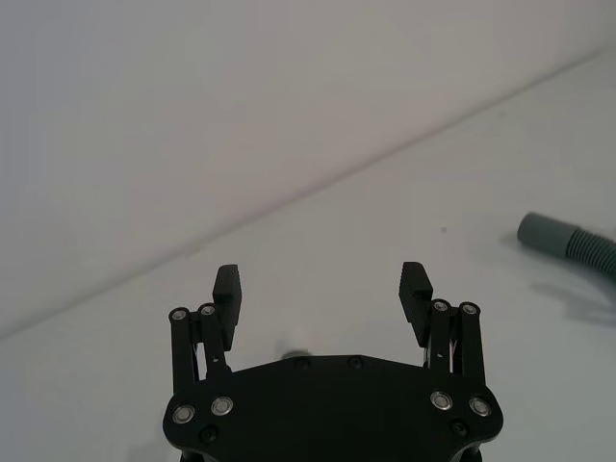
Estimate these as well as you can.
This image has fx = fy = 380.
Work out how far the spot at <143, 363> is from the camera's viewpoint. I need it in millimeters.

Its depth is about 290 mm.

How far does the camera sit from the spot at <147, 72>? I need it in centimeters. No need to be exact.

It's about 33 cm away.

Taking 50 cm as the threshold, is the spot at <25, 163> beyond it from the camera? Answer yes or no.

no

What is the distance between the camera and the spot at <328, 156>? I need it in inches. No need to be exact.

About 19 in from the camera.

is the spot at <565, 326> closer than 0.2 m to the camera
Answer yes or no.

no

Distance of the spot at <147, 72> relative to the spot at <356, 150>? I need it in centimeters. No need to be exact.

About 28 cm apart.

